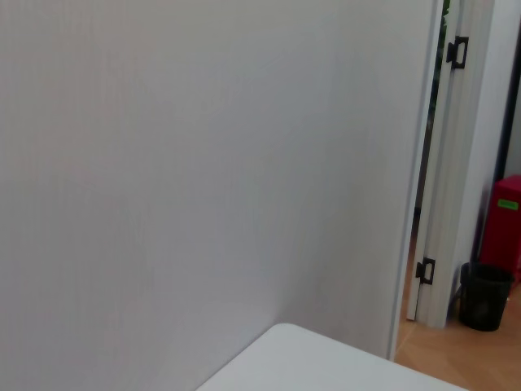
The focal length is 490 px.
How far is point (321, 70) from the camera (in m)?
0.785
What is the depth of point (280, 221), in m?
0.767
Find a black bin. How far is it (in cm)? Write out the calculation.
Location: (486, 296)
Edge pixels: (474, 329), (489, 265)
Apparent size = √((489 − 474)² + (329 − 265)²) = 66 px
Physical size ≈ 31.9 cm
Distance = focal length × physical size ÷ apparent size = 490 × 31.9 ÷ 66 = 236.8 cm
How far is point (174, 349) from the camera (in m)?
0.594
